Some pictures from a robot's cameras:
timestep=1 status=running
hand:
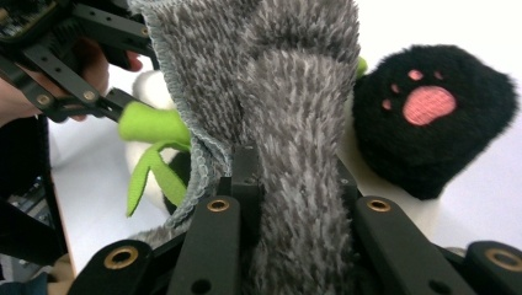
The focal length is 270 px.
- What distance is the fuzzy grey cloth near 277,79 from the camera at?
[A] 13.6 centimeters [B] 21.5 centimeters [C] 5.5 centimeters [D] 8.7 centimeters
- D
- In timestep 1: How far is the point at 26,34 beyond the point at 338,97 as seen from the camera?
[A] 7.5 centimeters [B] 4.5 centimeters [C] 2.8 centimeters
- A
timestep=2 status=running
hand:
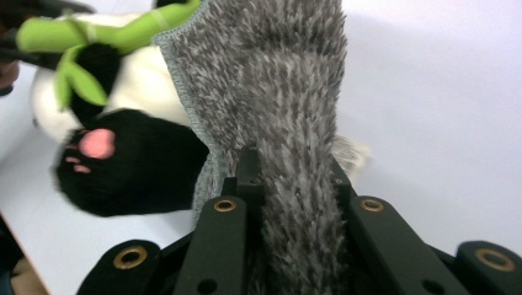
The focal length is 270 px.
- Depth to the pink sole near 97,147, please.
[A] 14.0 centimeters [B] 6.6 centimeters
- A
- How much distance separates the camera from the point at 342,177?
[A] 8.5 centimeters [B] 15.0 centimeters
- A
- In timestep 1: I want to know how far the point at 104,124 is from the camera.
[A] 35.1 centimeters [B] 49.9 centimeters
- A
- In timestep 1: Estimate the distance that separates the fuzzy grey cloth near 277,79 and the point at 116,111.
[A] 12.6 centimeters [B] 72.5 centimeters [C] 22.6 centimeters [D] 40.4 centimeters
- A
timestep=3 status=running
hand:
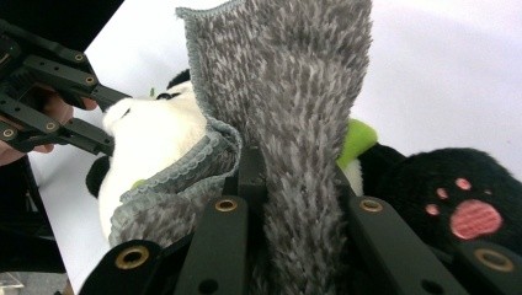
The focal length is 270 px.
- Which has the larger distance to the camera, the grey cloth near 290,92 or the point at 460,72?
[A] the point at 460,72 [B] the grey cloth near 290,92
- A
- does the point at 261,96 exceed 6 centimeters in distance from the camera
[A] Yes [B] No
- A
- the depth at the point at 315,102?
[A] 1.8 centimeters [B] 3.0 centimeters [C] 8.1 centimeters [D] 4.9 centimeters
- C
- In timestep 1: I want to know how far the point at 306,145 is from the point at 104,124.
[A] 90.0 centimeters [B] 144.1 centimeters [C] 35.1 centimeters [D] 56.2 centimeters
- C
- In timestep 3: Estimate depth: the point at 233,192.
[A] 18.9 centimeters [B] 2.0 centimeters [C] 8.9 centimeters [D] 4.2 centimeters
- C
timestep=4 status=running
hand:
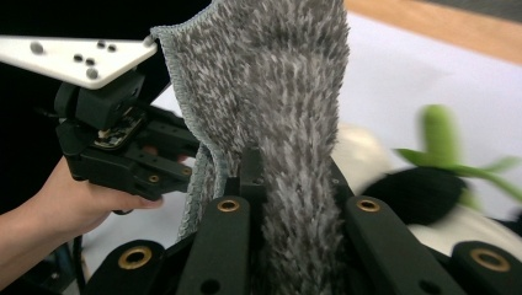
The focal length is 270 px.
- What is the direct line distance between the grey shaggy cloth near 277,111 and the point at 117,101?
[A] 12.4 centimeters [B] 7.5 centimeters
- A
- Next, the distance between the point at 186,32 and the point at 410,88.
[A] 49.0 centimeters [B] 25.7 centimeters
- B
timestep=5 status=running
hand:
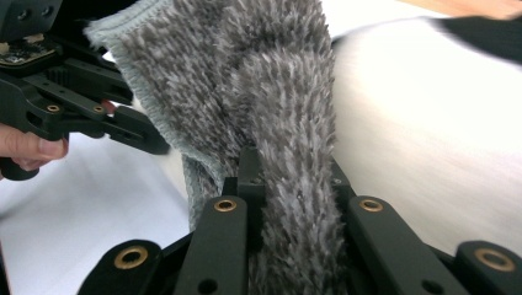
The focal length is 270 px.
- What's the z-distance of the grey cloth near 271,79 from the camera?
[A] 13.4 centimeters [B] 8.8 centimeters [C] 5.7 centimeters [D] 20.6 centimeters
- B
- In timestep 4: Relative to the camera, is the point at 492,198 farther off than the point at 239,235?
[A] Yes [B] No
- A
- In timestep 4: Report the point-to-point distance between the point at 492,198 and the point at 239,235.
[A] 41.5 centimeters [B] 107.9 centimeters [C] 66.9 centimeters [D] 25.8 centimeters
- D
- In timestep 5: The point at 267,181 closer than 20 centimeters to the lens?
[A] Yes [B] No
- A
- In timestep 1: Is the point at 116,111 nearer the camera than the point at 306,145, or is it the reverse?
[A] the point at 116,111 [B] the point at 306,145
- B
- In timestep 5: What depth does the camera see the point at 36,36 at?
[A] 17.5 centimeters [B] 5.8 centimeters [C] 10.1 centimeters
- A
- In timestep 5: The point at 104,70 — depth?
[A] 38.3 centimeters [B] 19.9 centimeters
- B
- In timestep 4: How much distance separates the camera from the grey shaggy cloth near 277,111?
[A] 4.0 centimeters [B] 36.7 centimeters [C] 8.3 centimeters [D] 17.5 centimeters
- C
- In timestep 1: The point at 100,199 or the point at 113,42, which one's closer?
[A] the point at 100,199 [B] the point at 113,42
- B
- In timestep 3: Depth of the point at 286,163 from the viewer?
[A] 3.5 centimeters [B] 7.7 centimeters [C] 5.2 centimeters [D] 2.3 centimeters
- B
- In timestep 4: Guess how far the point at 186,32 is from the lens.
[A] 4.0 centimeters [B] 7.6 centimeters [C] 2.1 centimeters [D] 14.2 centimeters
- D
